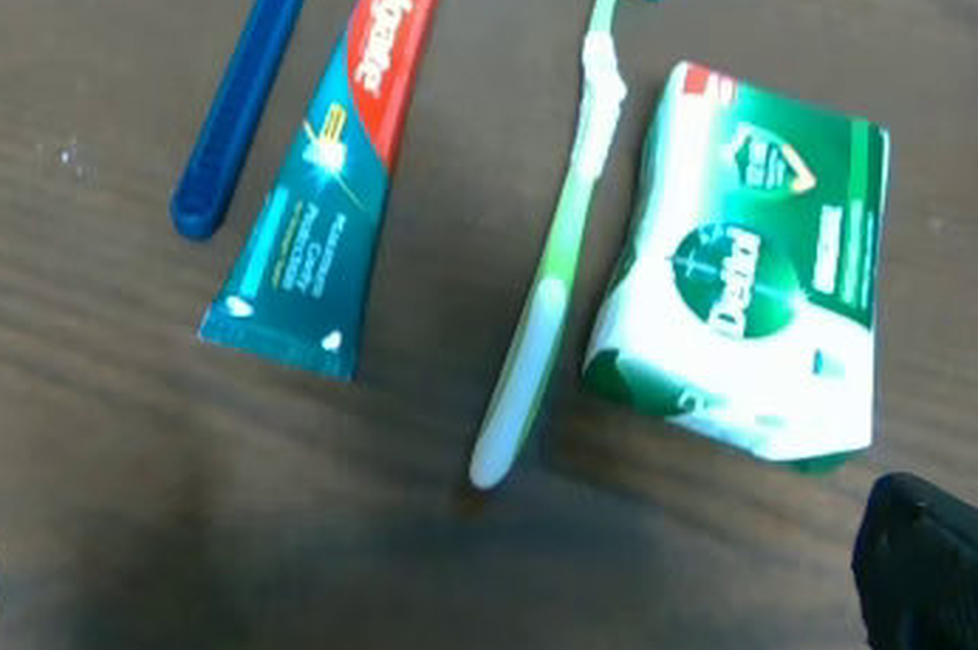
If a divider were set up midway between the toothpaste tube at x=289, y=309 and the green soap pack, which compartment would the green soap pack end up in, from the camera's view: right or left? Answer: Right
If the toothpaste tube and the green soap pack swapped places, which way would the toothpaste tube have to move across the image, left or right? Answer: Right
